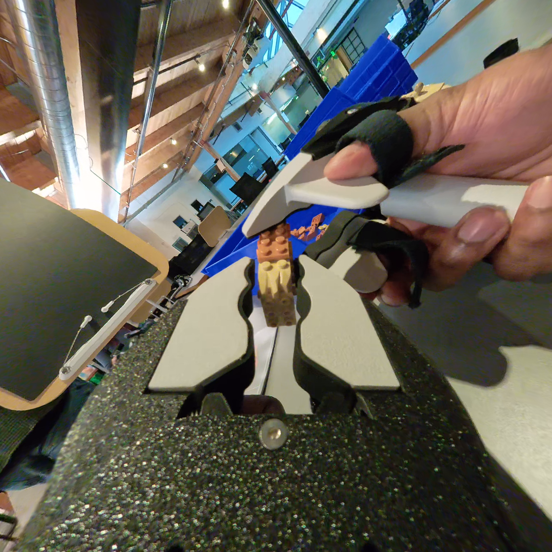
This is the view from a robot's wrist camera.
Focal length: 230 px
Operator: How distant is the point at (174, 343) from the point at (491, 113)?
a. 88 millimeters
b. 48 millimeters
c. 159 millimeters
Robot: c
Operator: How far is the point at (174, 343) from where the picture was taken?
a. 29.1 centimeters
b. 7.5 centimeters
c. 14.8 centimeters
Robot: b
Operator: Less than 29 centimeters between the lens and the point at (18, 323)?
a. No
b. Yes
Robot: a
